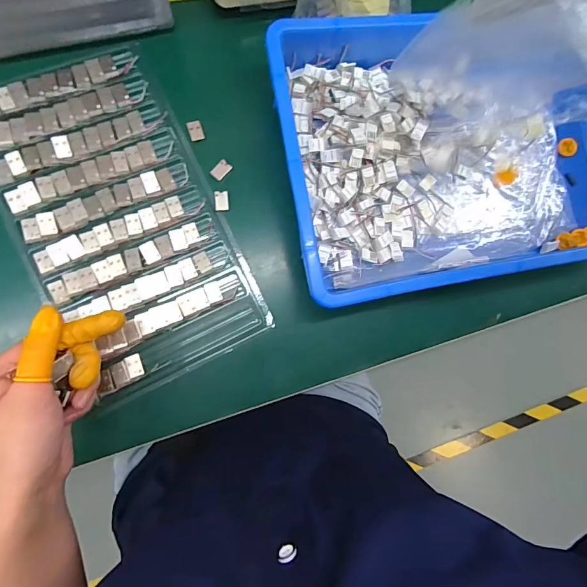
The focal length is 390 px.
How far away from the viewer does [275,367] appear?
35.9 cm

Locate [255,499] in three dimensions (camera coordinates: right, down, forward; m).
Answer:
(-0.024, 0.135, 0.261)

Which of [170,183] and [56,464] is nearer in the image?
[56,464]

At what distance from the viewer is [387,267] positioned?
0.367m

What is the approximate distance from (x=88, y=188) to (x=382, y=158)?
10.55 inches

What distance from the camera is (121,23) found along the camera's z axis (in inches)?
13.31

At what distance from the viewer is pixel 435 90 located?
384 mm

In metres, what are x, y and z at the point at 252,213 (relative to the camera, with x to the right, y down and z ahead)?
(-0.039, -0.077, 0.366)

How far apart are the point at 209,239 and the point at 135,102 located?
0.140m

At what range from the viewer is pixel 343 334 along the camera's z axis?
369 millimetres

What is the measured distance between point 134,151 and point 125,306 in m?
0.139

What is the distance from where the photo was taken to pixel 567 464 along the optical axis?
894 mm

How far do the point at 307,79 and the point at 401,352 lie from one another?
282 mm

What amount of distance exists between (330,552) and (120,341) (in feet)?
0.761

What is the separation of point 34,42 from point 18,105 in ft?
0.178

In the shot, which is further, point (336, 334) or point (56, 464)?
point (336, 334)

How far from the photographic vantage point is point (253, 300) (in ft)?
1.168

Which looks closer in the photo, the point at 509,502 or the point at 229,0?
the point at 229,0

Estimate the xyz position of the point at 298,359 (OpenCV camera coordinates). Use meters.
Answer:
(0.005, 0.061, 0.360)

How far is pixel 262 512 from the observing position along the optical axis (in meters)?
0.248

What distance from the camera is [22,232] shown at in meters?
0.329

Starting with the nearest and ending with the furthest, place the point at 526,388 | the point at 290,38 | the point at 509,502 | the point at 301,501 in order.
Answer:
the point at 301,501, the point at 290,38, the point at 509,502, the point at 526,388

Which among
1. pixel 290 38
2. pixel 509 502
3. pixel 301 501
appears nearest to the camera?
pixel 301 501
